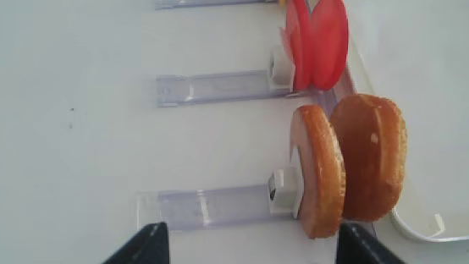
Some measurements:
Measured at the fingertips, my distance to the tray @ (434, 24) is 17 inches.
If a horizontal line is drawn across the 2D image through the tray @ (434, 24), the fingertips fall below it.
